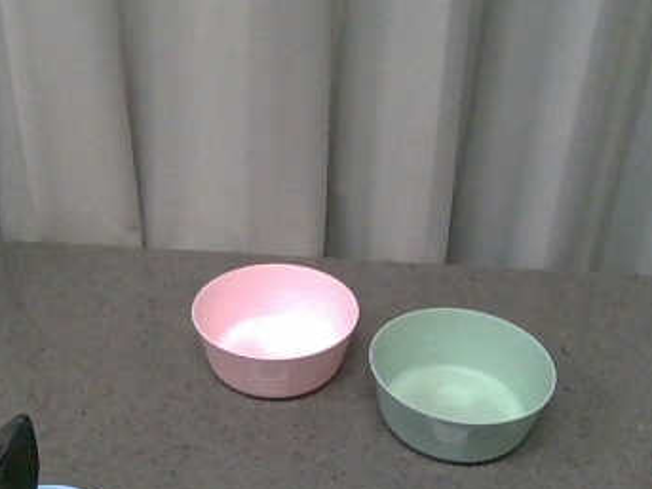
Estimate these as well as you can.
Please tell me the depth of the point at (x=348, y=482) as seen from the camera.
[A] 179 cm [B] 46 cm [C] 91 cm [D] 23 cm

[B] 46 cm

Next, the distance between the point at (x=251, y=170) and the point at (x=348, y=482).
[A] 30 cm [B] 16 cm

[A] 30 cm

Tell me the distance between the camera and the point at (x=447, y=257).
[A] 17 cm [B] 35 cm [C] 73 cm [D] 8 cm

[C] 73 cm

